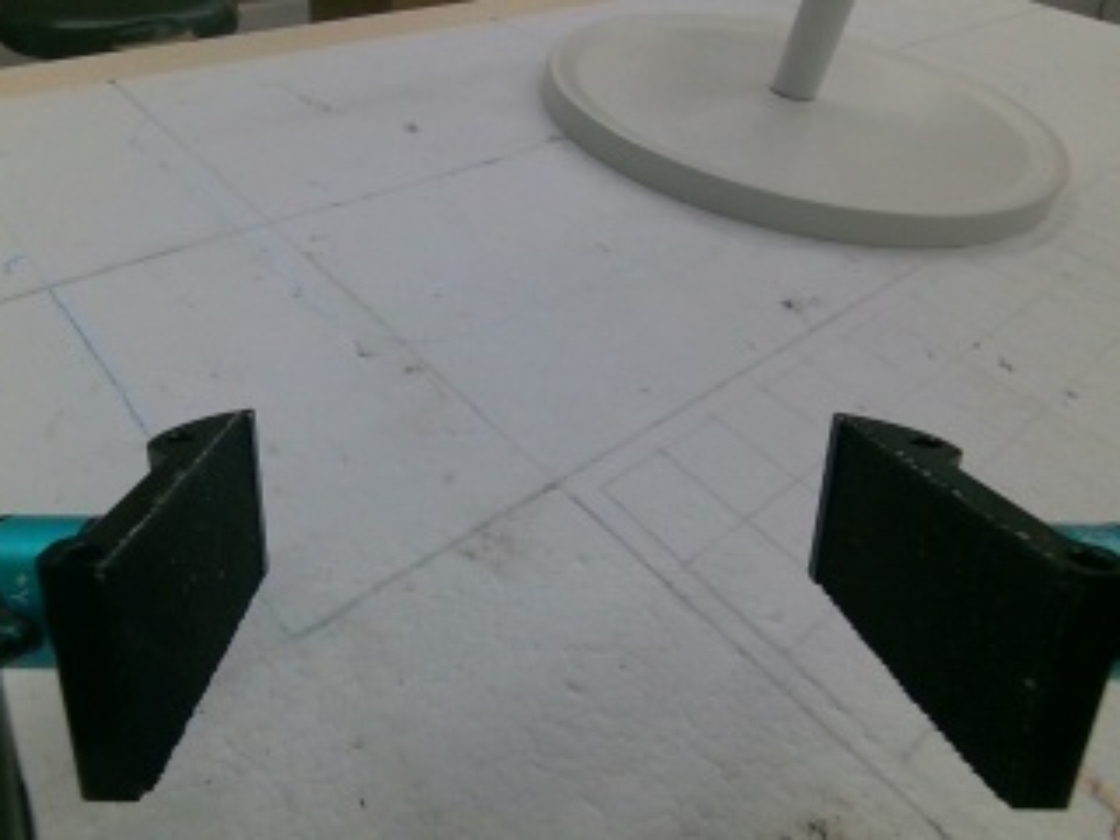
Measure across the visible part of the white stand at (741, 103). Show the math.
Real size: about 20.5 cm
Endpoints: (551, 72), (1066, 158)
Size in the image = sqrt((1066 - 551)^2 + (158 - 72)^2) = 522 px
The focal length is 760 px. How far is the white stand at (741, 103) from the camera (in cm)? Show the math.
Depth = focal length * real size / size in the image = 760 * 20.5 / 522 = 29.8 cm
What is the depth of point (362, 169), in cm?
25.8
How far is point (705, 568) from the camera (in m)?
0.15
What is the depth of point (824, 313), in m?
0.22
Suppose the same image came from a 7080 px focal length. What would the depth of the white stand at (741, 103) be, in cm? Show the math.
Depth = focal length * real size / size in the image = 7080 * 20.5 / 522 = 278.0 cm
